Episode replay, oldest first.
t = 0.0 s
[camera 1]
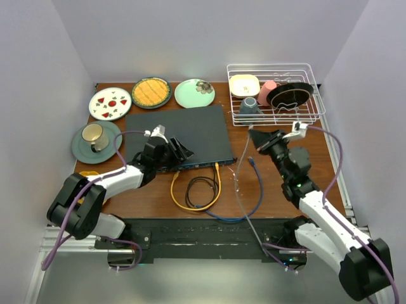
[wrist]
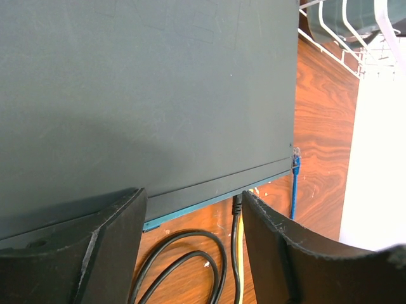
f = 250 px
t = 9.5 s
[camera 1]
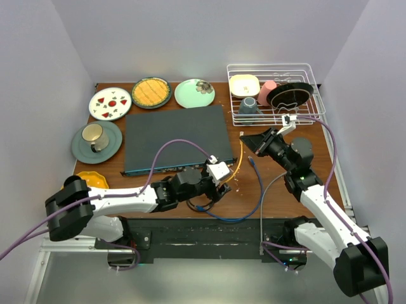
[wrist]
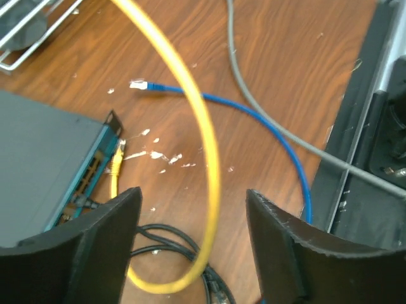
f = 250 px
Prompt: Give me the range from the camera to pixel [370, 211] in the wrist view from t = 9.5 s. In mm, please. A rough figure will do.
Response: About 271 mm from the camera.

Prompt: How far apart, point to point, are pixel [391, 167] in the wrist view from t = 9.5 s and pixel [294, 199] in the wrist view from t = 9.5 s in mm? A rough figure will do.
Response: I get 122 mm.

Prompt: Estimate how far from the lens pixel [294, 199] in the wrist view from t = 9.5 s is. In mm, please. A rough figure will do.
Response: The depth is 280 mm.

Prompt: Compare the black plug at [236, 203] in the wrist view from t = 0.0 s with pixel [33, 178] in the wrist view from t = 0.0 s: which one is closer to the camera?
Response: Pixel [33, 178] in the wrist view from t = 0.0 s is nearer.

